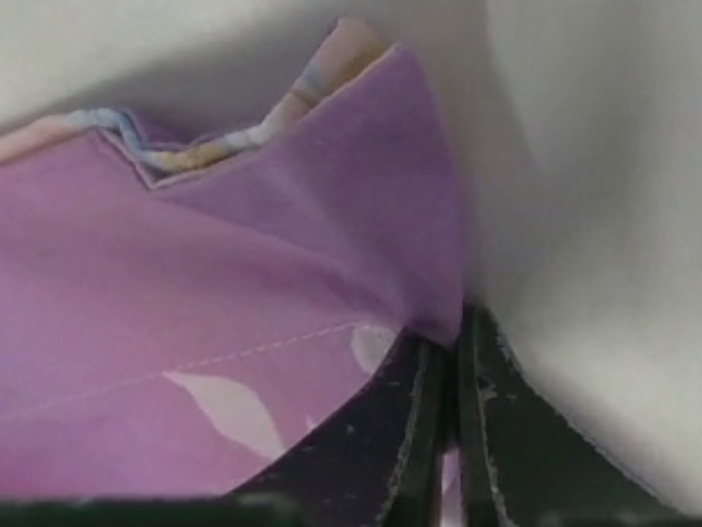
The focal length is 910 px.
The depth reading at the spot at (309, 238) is 13.2 cm.
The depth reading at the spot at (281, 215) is 13.0 cm.
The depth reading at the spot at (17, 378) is 16.1 cm.
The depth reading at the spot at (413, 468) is 8.5 cm.
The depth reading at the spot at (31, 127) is 13.5 cm.
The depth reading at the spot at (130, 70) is 12.9 cm.
